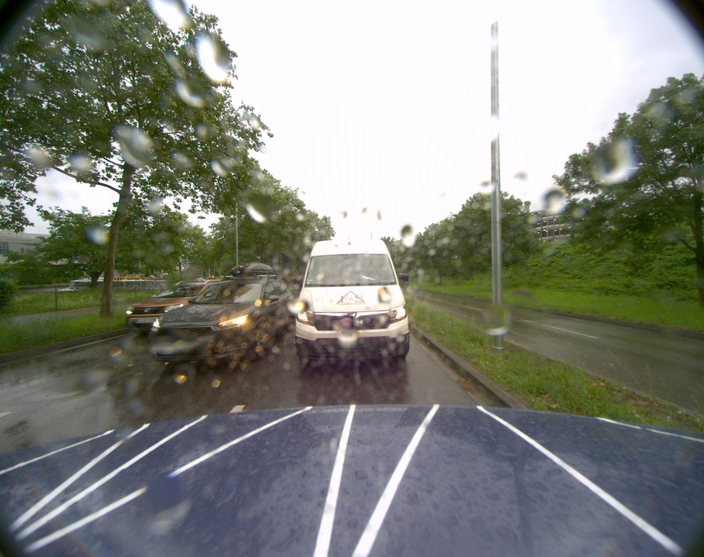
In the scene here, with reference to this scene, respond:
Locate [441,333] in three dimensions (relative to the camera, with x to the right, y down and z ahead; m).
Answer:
(2.10, 1.25, 5.89)

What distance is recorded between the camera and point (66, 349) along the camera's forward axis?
638cm

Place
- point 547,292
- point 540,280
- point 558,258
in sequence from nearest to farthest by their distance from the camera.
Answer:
point 547,292 < point 540,280 < point 558,258

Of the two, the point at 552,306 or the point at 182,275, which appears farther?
the point at 182,275

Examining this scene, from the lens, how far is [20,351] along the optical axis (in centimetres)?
571

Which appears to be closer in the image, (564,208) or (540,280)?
(564,208)

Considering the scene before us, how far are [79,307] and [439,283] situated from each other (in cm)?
3949

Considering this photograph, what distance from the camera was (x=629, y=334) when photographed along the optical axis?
29.1 ft

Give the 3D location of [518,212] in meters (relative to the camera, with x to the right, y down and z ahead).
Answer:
(14.80, -6.12, 22.09)

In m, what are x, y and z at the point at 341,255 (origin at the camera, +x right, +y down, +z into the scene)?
(-0.27, -0.56, 5.39)

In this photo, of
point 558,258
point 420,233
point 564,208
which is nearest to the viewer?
point 564,208

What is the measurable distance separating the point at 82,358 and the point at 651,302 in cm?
2400

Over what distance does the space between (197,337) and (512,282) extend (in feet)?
98.9

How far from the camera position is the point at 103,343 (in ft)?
23.6

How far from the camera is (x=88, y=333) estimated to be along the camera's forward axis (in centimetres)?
745

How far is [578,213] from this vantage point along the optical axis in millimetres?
10357

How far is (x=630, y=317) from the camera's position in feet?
30.7

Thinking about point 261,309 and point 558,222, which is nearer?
point 261,309

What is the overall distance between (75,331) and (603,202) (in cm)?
1912

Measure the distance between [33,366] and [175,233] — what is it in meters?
8.66

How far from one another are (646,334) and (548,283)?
14986 millimetres

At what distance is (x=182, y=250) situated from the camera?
14502 millimetres

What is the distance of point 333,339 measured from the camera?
3854 mm
